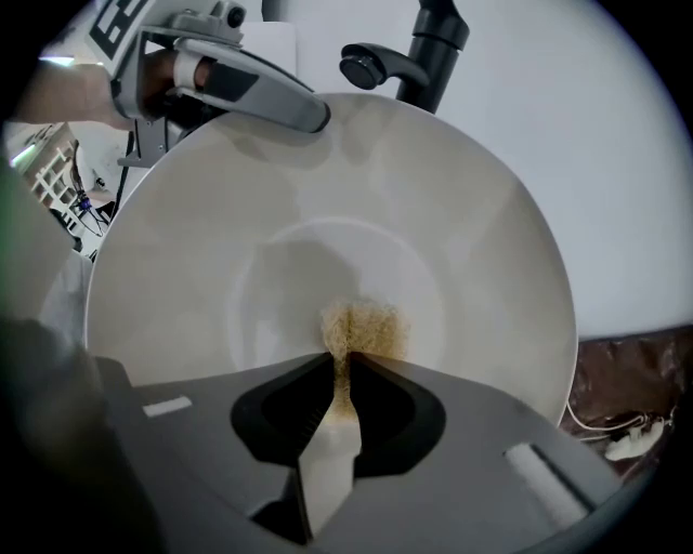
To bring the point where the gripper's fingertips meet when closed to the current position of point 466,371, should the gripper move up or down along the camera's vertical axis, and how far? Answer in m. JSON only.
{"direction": "down", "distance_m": 0.036}

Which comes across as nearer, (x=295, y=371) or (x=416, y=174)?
(x=295, y=371)

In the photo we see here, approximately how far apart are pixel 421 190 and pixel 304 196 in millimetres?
93

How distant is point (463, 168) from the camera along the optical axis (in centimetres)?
9.3

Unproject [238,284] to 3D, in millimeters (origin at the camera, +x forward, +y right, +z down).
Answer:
(111, -80, 6)

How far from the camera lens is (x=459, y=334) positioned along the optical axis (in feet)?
0.414

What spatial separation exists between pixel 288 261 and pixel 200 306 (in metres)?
0.080

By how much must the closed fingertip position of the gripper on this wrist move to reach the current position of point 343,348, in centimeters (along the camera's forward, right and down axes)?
(0.2, 0.6, -0.2)

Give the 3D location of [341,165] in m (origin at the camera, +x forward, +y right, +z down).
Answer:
(0.113, -0.002, -0.087)

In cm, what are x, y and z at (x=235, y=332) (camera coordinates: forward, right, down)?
(11.0, -8.5, 4.4)

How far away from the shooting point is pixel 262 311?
0.378 ft

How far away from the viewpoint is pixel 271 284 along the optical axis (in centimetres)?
11.6

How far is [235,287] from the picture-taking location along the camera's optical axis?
110 mm

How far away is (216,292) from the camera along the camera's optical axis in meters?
0.106

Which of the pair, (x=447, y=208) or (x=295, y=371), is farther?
(x=447, y=208)

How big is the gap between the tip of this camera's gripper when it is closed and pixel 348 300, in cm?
3.9

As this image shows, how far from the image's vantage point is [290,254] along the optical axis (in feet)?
0.387

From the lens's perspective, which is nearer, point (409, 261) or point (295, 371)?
point (295, 371)

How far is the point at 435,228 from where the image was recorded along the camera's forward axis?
0.406 ft

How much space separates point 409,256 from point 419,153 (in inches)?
3.30

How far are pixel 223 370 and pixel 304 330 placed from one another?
0.078 metres

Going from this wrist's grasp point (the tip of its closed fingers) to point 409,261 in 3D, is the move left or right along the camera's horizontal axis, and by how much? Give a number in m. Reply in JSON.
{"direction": "right", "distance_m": 0.060}

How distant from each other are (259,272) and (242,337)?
53 millimetres

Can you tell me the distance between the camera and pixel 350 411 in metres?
0.105

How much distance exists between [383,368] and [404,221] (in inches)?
4.27
